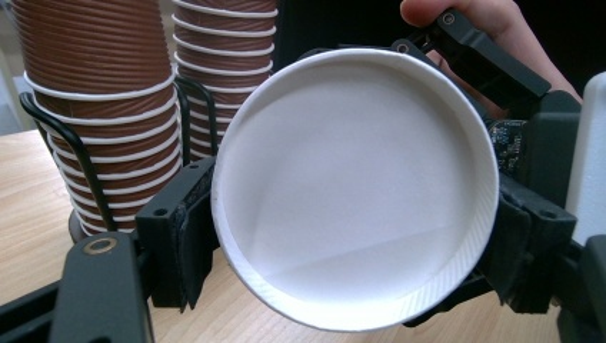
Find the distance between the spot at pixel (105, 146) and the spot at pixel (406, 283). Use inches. Roughly 7.9 in
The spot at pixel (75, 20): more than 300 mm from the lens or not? No
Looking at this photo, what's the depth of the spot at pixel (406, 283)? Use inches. Roughly 3.2 in
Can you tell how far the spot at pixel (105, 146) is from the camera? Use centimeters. Roughly 20.1 cm
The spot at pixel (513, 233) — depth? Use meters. Roughly 0.075 m
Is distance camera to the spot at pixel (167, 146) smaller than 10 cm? No
